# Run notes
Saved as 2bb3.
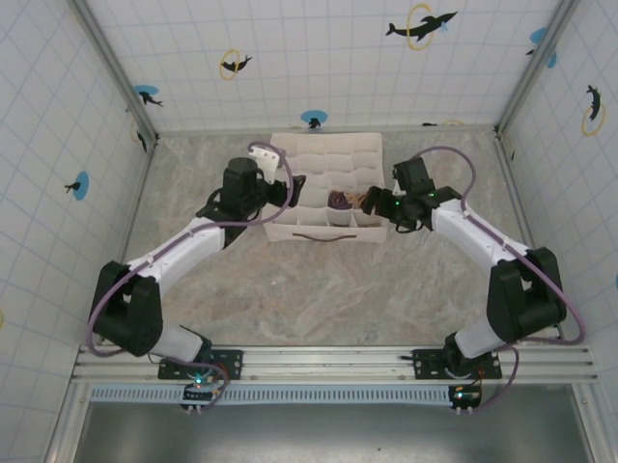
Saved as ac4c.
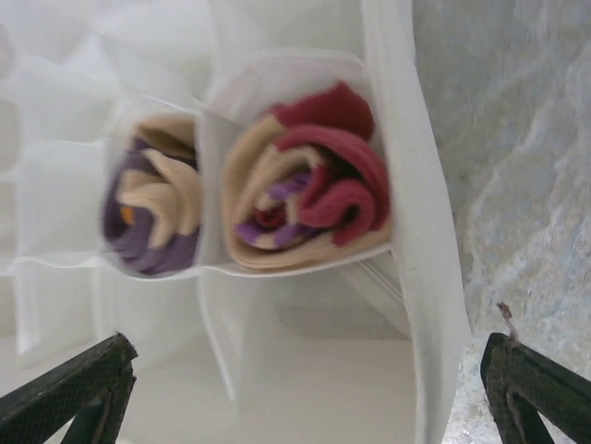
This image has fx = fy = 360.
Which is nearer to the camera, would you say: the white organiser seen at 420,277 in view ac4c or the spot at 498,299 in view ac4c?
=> the white organiser seen at 420,277 in view ac4c
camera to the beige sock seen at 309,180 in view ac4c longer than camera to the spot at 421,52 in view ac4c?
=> no
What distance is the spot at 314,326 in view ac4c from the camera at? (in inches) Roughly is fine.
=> 9in
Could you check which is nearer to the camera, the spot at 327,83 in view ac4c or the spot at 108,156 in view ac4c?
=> the spot at 327,83 in view ac4c
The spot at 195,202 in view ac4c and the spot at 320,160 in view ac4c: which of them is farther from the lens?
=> the spot at 195,202 in view ac4c
